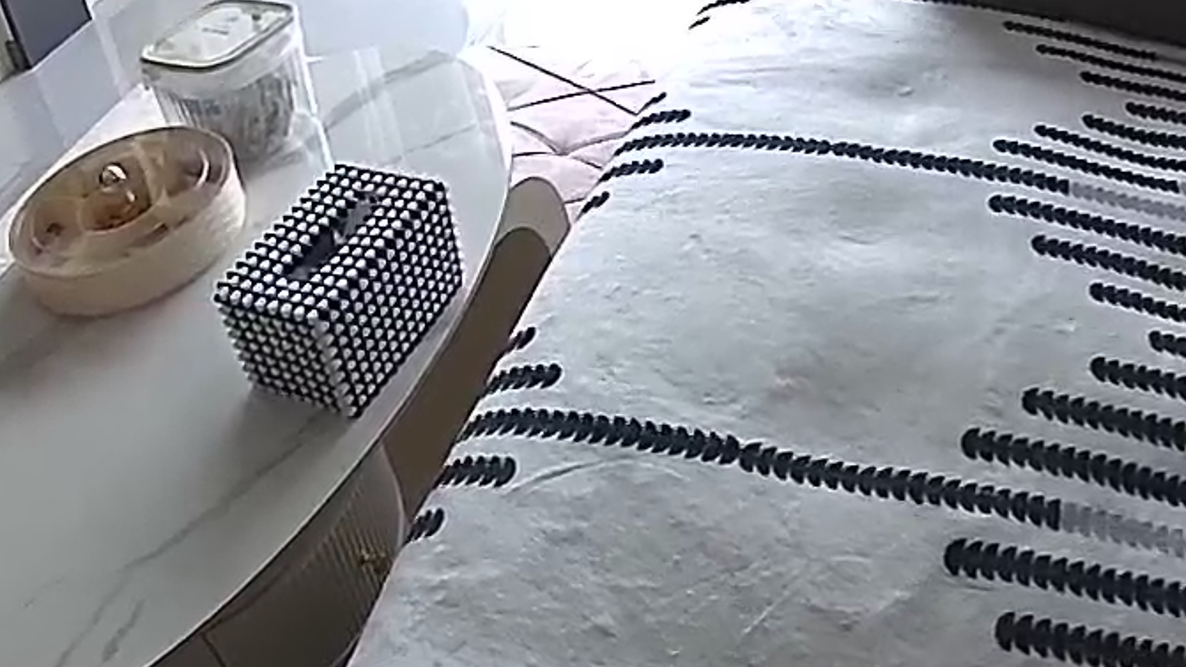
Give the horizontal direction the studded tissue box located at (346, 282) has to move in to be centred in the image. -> right
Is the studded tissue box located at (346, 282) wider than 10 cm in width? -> yes
